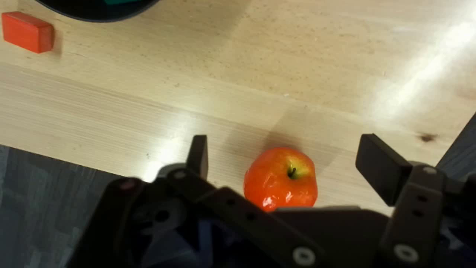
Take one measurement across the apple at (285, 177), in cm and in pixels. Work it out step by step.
Physical span ≈ 7.3 cm
Edge pixels: (243, 183), (315, 174)
Span in pixels = √((315 − 243)² + (183 − 174)²) = 73 px
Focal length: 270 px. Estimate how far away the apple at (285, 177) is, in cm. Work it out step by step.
Depth = focal length × physical span ÷ span in pixels = 270 × 7.3 ÷ 73 = 27.0 cm
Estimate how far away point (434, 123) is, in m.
0.279
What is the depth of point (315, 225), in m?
0.087
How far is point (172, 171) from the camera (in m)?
0.114
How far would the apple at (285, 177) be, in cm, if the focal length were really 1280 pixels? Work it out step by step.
Depth = focal length × physical span ÷ span in pixels = 1280 × 7.3 ÷ 73 = 128.0 cm
